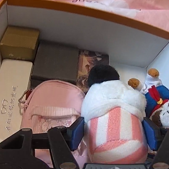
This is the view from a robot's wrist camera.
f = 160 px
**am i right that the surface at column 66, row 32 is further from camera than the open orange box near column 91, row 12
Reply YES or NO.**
YES

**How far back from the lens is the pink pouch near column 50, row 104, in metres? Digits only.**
0.189

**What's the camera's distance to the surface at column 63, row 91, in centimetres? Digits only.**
20.8

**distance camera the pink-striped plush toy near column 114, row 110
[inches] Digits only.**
5.1

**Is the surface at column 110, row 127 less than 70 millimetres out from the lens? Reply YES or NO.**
NO

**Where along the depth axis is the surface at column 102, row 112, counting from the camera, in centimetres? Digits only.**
13.1

